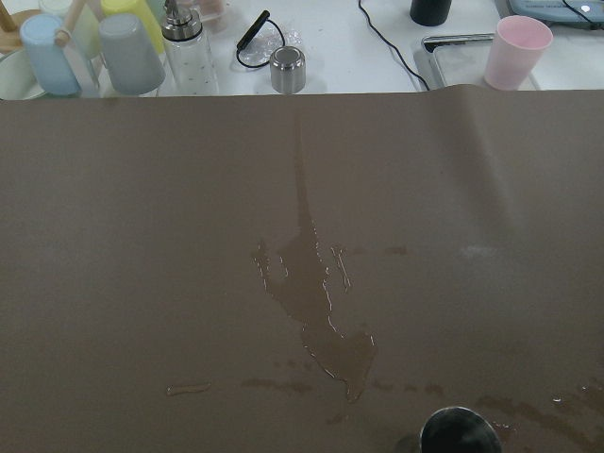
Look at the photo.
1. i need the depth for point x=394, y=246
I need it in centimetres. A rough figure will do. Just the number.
45
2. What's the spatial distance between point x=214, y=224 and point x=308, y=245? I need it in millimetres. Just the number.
102
